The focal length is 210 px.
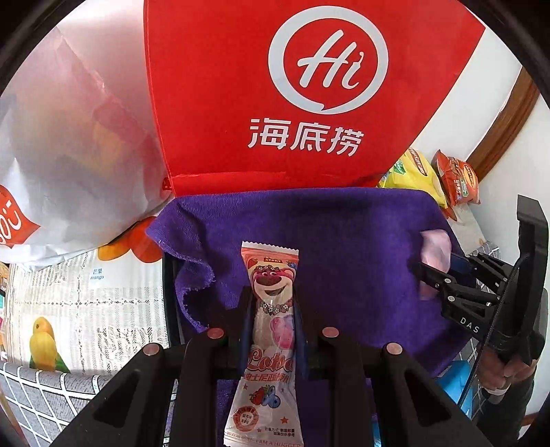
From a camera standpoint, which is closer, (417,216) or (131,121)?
(131,121)

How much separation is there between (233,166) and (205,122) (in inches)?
1.92

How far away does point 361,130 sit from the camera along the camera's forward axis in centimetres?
14.6

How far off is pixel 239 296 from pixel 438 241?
0.225 m

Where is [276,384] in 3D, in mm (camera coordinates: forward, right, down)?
(76, 3, 63)

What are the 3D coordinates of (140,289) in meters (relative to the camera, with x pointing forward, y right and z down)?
(0.155, -0.112, 0.044)

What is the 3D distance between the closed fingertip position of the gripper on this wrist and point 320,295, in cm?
6.6

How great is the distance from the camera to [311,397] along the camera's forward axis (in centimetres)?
12.5

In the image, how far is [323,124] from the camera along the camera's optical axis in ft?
0.457

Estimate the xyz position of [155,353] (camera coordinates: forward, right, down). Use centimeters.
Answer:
(6.1, -4.2, 4.2)

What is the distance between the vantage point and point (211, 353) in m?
0.064

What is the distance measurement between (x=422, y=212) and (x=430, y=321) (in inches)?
5.71

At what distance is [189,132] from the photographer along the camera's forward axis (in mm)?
125

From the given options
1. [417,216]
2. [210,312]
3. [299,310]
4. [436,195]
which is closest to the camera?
[299,310]

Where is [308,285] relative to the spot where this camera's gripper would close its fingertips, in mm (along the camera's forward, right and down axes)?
(49, 33, 7)

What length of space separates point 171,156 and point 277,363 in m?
0.152

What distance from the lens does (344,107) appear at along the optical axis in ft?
0.412

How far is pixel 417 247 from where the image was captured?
0.221m

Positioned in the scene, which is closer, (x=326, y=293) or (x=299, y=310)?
(x=299, y=310)

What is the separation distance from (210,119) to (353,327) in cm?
20.0

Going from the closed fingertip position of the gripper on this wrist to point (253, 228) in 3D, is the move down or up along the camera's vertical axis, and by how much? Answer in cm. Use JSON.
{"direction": "up", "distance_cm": 4.4}

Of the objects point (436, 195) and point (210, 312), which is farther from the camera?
point (436, 195)

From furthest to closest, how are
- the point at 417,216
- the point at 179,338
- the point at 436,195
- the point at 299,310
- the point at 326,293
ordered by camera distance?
the point at 436,195 → the point at 417,216 → the point at 326,293 → the point at 179,338 → the point at 299,310

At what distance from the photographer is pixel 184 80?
0.090 metres

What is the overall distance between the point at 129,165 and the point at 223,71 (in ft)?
0.354

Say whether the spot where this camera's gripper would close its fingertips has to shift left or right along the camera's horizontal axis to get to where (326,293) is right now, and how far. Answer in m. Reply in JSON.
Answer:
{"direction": "right", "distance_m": 0.050}

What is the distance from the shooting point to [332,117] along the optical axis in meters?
0.134
